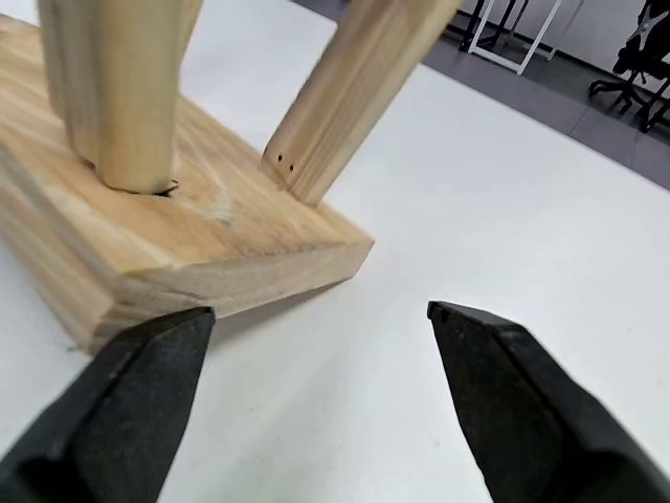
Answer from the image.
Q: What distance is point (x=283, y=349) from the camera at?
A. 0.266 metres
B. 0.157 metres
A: B. 0.157 metres
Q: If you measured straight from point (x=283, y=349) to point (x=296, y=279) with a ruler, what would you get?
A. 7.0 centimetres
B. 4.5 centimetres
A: B. 4.5 centimetres
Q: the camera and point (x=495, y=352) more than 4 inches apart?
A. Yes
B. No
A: B. No
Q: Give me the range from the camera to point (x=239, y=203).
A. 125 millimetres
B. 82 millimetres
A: A. 125 millimetres
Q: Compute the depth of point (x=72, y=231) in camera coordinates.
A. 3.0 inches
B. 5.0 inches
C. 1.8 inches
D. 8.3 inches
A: A. 3.0 inches
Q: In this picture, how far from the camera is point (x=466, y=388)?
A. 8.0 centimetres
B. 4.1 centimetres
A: A. 8.0 centimetres
